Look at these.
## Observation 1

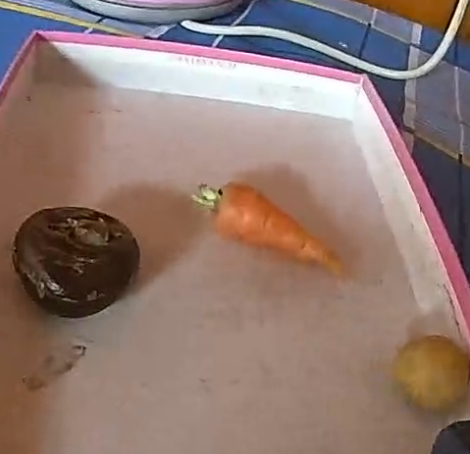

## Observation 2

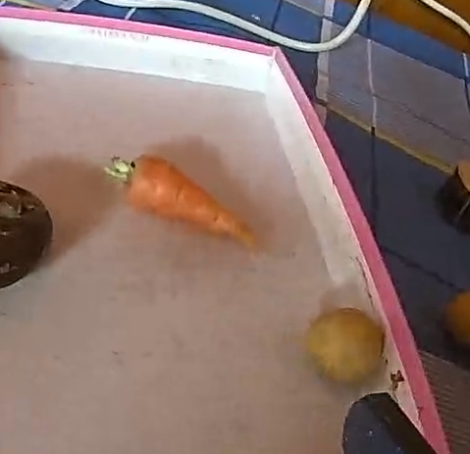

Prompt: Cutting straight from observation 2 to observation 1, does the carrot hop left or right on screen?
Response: right

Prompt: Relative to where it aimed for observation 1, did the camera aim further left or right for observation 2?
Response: right

